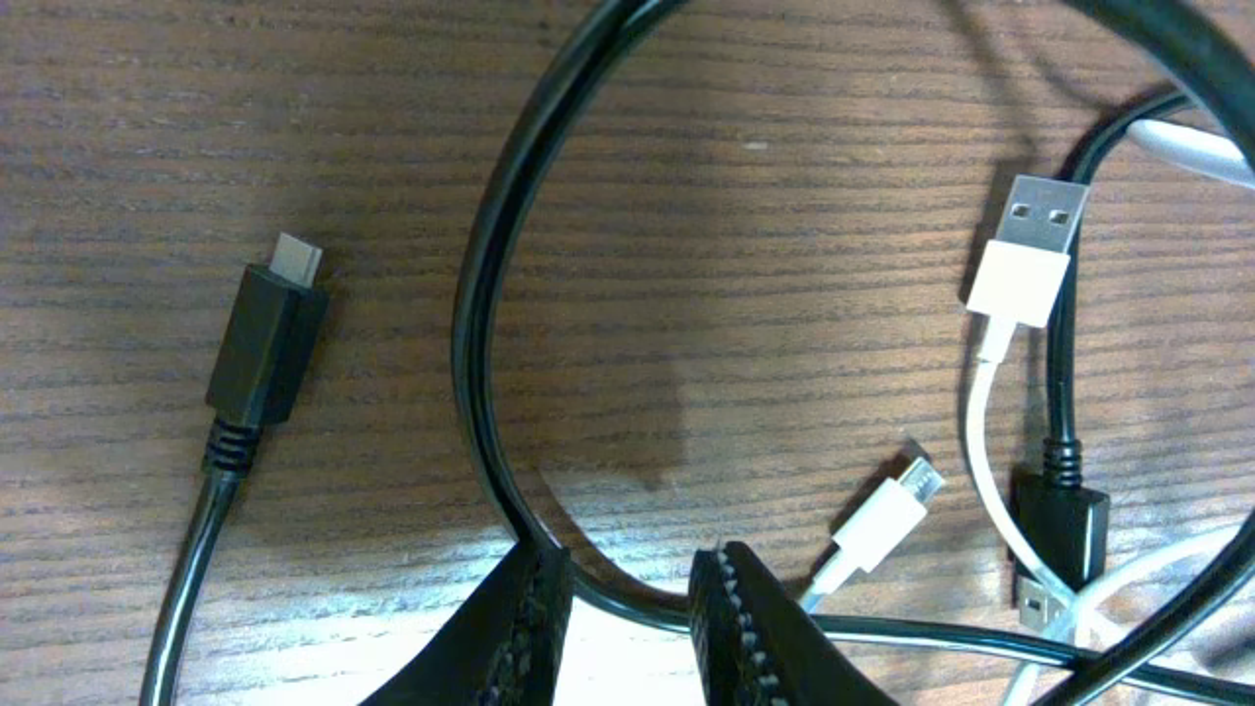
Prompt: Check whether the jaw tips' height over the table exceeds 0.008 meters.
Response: yes

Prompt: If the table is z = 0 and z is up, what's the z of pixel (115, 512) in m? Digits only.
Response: 0.00

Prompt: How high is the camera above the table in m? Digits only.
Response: 0.10

